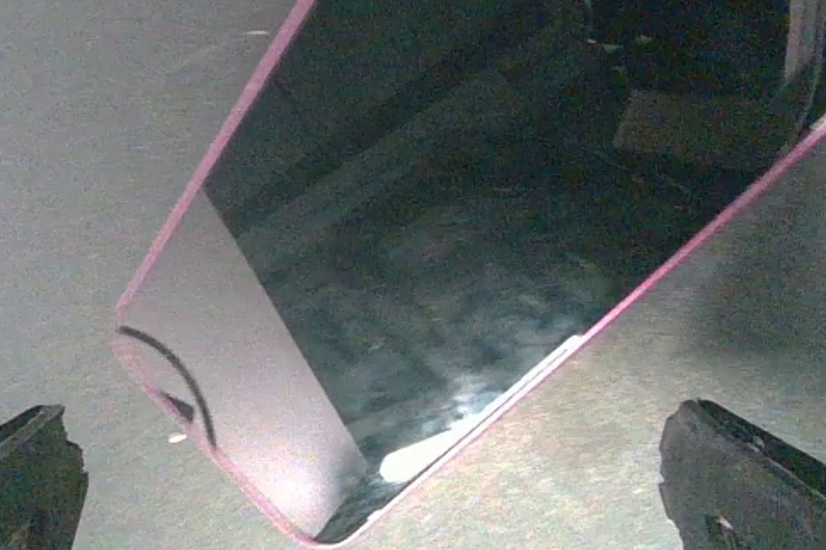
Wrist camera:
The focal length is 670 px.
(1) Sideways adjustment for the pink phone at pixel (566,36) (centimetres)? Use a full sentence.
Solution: The lateral move that lines the hand up with the pink phone at pixel (566,36) is 2.9 cm to the right.
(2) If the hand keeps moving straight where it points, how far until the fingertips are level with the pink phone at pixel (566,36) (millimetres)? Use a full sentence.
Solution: Only counting the approach direction, the pink phone at pixel (566,36) is forward of the fingertip plane by 32 mm.
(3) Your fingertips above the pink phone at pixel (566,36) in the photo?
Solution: No.
